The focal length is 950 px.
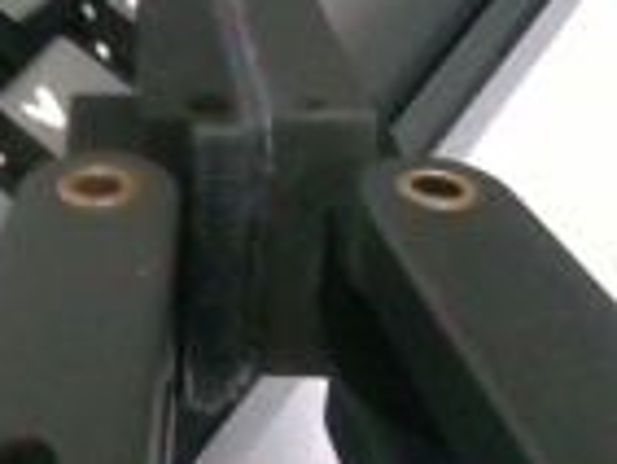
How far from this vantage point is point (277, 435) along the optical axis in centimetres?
11.8

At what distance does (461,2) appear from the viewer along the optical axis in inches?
4.85

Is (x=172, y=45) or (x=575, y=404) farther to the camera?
(x=172, y=45)

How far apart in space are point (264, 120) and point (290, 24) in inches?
0.67

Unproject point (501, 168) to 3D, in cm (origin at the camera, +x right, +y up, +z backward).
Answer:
(2.5, 0.9, -13.5)

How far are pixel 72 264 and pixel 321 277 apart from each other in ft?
0.09

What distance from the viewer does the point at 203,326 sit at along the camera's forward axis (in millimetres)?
88

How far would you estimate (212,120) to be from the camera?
0.08 metres

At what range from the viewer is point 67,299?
6.4 cm

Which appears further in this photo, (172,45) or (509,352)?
(172,45)

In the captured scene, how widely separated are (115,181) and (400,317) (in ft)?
0.08

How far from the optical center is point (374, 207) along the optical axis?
76mm

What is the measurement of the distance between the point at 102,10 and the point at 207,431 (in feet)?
0.17

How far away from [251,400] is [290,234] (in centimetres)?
3.8

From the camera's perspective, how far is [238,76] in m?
0.09

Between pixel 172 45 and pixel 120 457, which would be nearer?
pixel 120 457

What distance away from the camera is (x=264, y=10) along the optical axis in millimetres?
95

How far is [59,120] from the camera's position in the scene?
0.10 m

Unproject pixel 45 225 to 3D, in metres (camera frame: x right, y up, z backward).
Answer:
(-0.020, 0.000, -0.071)

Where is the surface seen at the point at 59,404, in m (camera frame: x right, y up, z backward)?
(-0.015, -0.010, -0.056)
